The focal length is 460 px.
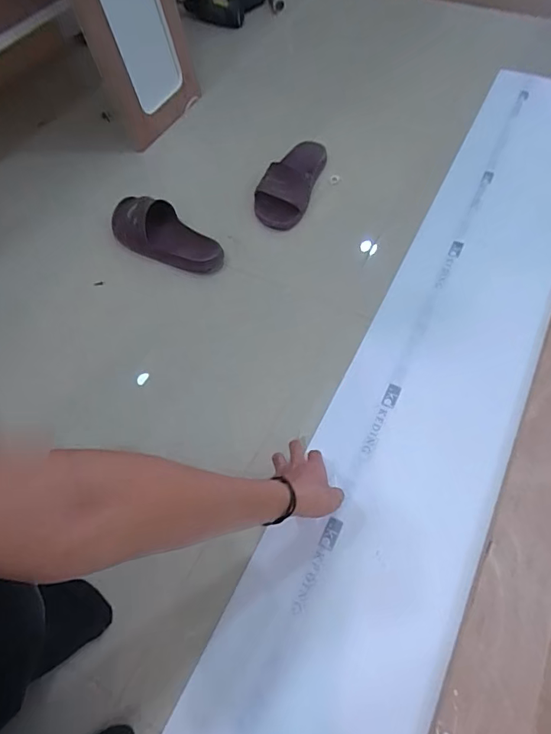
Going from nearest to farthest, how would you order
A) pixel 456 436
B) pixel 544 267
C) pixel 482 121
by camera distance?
1. pixel 456 436
2. pixel 544 267
3. pixel 482 121

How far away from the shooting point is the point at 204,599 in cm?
55.4

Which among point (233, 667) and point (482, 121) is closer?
point (233, 667)

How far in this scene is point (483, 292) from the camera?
74.8 centimetres

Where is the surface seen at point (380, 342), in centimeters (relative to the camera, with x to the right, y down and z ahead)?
(16.2, -3.8, 71.1)

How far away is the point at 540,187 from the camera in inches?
33.96

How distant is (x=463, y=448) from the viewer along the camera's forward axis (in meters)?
0.613

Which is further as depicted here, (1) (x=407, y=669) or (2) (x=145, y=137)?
(2) (x=145, y=137)

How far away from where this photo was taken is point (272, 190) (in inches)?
33.87

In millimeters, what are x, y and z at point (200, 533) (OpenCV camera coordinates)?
(-59, 130, 362)

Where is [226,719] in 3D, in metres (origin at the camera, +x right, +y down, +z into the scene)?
(-0.052, 0.373, 0.489)

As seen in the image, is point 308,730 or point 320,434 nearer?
point 308,730

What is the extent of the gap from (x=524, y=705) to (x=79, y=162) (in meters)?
1.226

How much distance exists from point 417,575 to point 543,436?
0.252m

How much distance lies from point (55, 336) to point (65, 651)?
72.3 cm

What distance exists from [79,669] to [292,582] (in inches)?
10.06

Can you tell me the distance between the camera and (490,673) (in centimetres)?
47.0

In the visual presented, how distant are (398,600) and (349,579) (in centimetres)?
5.8

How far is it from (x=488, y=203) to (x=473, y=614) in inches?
27.53

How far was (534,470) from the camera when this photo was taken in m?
0.581

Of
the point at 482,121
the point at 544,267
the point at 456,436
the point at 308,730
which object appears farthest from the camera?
the point at 482,121

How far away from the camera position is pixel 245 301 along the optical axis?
1027 mm

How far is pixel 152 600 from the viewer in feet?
1.813
